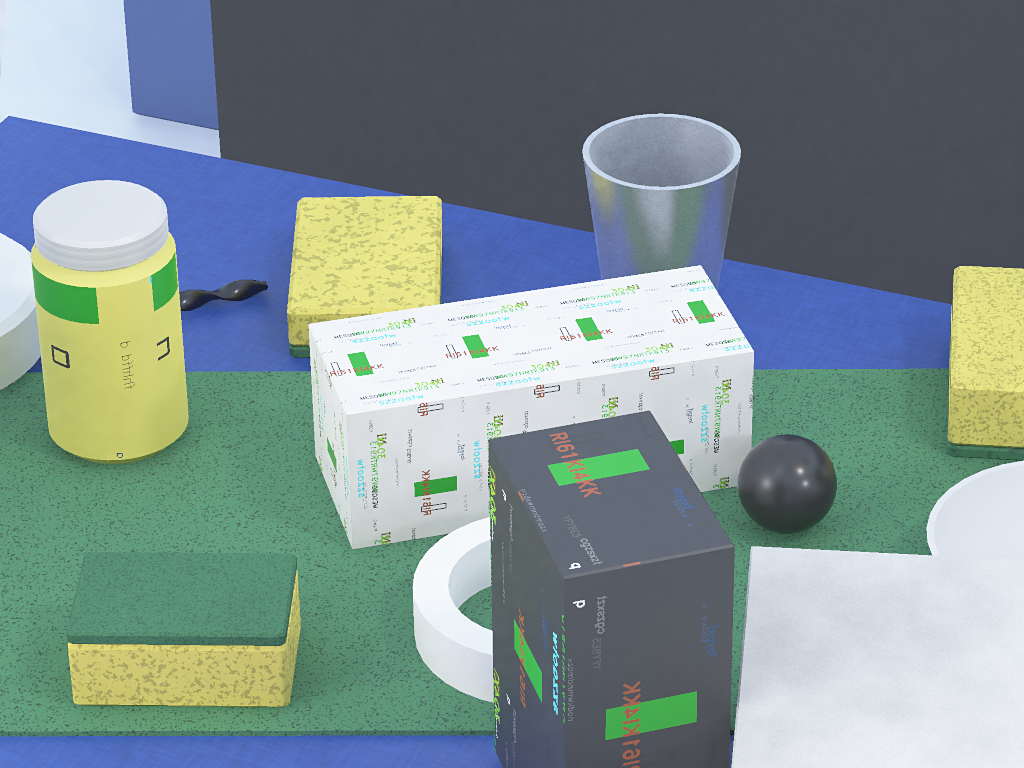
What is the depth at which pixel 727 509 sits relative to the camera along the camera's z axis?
4.957ft

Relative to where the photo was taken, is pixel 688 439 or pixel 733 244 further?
pixel 733 244

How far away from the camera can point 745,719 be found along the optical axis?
1.265 meters

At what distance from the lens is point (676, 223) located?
159.2cm

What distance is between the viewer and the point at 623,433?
1293 mm

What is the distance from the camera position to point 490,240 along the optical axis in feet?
5.626

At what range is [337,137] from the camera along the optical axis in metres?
2.068

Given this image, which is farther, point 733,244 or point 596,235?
point 733,244

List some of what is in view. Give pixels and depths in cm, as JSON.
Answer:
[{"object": "sponge", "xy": [184, 629], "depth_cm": 138.0}, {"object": "cup", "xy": [660, 193], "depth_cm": 158.0}]

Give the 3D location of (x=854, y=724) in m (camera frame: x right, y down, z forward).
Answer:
(0.125, 0.124, 1.261)

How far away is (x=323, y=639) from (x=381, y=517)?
0.072 meters

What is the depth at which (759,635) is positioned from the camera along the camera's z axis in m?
1.307

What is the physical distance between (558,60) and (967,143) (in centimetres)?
24.2

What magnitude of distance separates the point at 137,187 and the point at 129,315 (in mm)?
61

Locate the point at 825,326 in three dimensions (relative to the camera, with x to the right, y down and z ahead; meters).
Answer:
(0.148, -0.027, 1.642)

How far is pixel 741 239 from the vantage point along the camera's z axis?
6.528 feet

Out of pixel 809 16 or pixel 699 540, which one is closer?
pixel 699 540

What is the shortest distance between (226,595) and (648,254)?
0.308 metres
